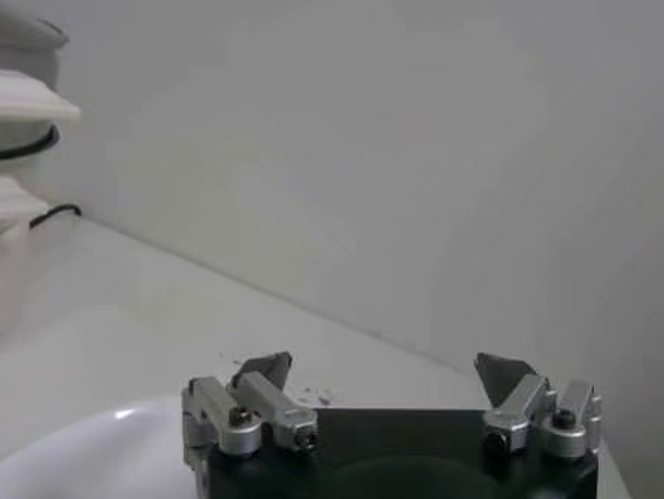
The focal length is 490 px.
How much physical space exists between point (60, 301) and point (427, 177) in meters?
0.356

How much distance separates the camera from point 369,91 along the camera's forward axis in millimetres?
481

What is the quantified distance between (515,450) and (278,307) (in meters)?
0.414

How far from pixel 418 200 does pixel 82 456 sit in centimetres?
34.8

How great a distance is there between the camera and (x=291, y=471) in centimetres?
13.4

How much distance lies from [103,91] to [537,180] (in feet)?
1.613

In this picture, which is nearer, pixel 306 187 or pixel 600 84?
pixel 600 84

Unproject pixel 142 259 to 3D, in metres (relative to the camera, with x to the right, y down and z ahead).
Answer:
(-0.212, 0.011, 0.564)

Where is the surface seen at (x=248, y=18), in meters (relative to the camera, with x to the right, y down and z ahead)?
(-0.087, -0.241, 0.515)

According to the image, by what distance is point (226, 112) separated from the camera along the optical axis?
0.538m

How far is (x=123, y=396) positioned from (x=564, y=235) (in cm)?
40.0

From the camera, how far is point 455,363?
0.513 metres

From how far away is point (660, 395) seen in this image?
0.455 m

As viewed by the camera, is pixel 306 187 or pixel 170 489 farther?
pixel 306 187

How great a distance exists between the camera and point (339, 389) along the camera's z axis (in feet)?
1.444

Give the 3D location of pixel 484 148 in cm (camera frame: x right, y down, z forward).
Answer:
(14.5, -9.6, 45.6)

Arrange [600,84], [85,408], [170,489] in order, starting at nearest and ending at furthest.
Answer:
[170,489] < [85,408] < [600,84]

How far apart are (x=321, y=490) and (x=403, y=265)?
0.392 m

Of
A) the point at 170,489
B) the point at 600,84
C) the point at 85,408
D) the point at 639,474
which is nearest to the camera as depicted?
the point at 170,489

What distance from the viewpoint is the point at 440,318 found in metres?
0.507

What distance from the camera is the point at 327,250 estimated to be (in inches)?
20.90

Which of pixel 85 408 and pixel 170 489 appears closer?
pixel 170 489

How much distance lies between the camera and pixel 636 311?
0.445 meters
